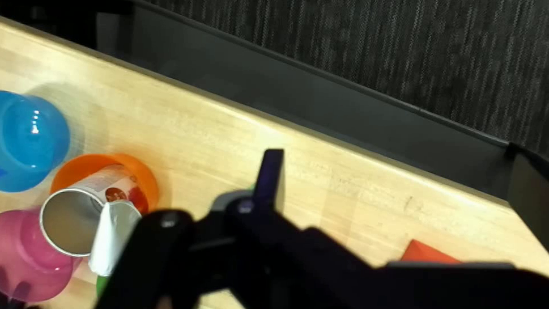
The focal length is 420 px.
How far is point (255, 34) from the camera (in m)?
1.454
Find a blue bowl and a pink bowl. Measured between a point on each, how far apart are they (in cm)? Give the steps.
Blue bowl: at (15, 129), depth ~ 51.3 cm
Pink bowl: at (27, 269), depth ~ 53.8 cm
Difference in the image plane ~ 18.2 cm
Depth difference = 53.8 - 51.3 = 2.5 cm
Total distance = sqrt(difference in the image plane**2 + depth difference**2) = sqrt(18.2**2 + 2.5**2) = 18.4 cm
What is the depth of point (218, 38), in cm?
146.3
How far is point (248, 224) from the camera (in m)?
0.105
